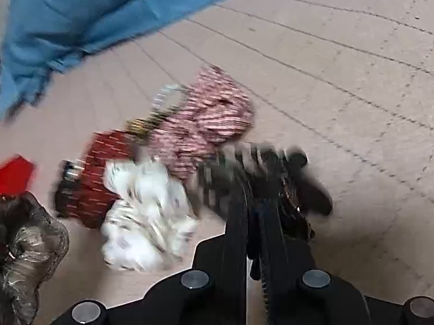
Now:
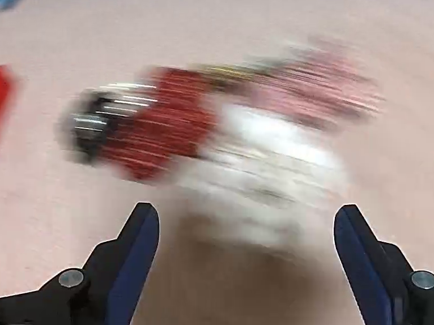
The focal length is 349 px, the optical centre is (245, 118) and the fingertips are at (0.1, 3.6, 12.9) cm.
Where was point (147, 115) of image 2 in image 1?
[85, 177]
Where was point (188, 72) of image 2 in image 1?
[111, 133]
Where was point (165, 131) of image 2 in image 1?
[94, 187]
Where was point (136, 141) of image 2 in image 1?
[83, 198]
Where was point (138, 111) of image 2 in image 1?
[79, 175]
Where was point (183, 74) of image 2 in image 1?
[107, 136]
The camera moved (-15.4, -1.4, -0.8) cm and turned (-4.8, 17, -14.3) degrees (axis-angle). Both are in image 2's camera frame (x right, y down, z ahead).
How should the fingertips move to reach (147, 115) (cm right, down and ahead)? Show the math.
In image 1: (85, 177)
Lens distortion: too large to triangulate
Depth ≈ 23.6 cm
Right of the camera ≈ -6.8 cm
Down from the camera ≈ -0.2 cm
From the fingertips = (right, down, depth) − fingertips = (-6.8, -0.2, 23.6) − (0.1, 3.6, 12.9) = (-6.9, -3.8, 10.7) cm
If I closed now, would that point be between the fingertips? no
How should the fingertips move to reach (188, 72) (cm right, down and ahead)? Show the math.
In image 1: (111, 133)
Lens distortion: small
Corrected for the turn = (111, 133) rotated by (4.8, -17, 14.3) degrees = (-23, 49)
Shift in x = -23 − 188 = -211 px
Pixels from centre = -23 − 245 = -268 px
Depth = (focal length × move right − pixels from centre × move ahead) ÷ shift = (349 × (-15.4) − (-268) × (-0.8)) ÷ (-211) = (-5374.6 − 214.4) ÷ (-211) = -5589 ÷ (-211) = 26.5 cm
Right of the camera = (x − centre x) × depth ÷ focal length = (188 − 245) × 26.5 ÷ 349 = -4.3 cm
Down from the camera = (y − centre y) × depth ÷ focal length = (72 − 118) × 26.5 ÷ 349 = -3.5 cm
From the fingertips = (right, down, depth) − fingertips = (-4.3, -3.5, 26.5) − (0.1, 3.6, 12.9) = (-4.4, -7.1, 13.6) cm
If I closed now, would that point be between the fingertips? no
